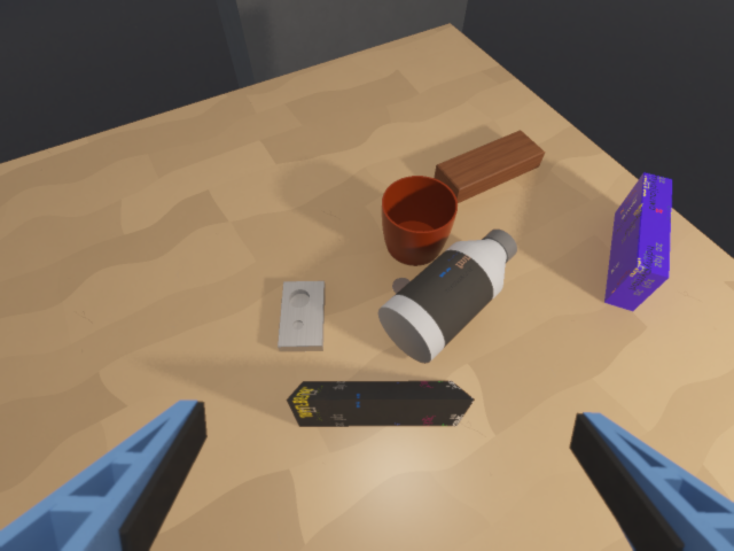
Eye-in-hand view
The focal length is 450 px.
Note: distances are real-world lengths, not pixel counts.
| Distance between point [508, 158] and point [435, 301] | 212 mm |
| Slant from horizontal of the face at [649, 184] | 2° |
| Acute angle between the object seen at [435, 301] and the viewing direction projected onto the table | 45° |
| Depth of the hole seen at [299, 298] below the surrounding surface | 7 mm |
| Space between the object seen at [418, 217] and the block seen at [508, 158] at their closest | 35 mm |
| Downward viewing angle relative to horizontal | 57° |
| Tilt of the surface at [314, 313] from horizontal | 0° |
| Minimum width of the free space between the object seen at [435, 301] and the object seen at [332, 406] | 14 mm |
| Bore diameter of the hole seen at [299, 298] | 18 mm |
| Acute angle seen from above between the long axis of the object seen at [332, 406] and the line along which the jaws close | 1° |
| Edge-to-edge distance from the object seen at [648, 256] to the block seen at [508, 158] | 90 mm |
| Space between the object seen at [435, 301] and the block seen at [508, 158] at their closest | 62 mm |
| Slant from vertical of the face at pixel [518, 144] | 90° |
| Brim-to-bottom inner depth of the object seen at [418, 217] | 55 mm |
